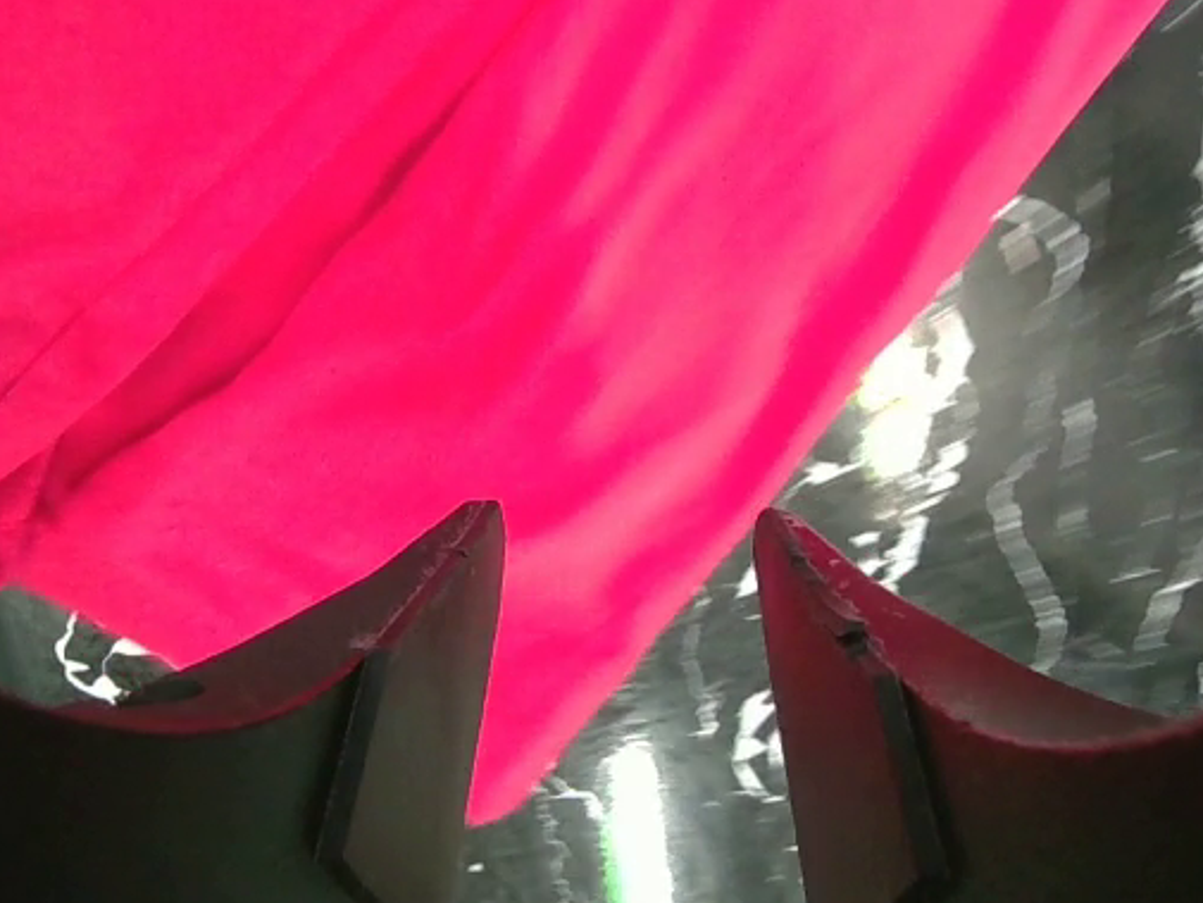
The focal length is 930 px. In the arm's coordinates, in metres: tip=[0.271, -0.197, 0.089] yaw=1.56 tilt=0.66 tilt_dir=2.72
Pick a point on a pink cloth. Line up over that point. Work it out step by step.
Pink cloth: at (346, 184)
Going straight down, the gripper lands at: (540, 415)
Offset right in the picture ≈ -0.040 m
Offset up in the picture ≈ 0.052 m
Picture right, in the arm's axes = (cos(yaw), sin(yaw)) = (cos(1.56), sin(1.56)) = (0.011, 1.000)
Picture up, in the arm's axes = (-sin(yaw), cos(yaw)) = (-1.000, 0.011)
Move = offset right · picture right + offset up · picture up = -0.040 · (0.011, 1.000) + 0.052 · (-1.000, 0.011) = (-0.052, -0.039) m
Goal = tip + move = (0.271, -0.197) + (-0.052, -0.039) = (0.219, -0.236) m
Length of the move = √((-0.052)² + (-0.039)²) = 0.065 m
Lined up already (within 0.02 m)? 0.065 ≥ 0.02, so no
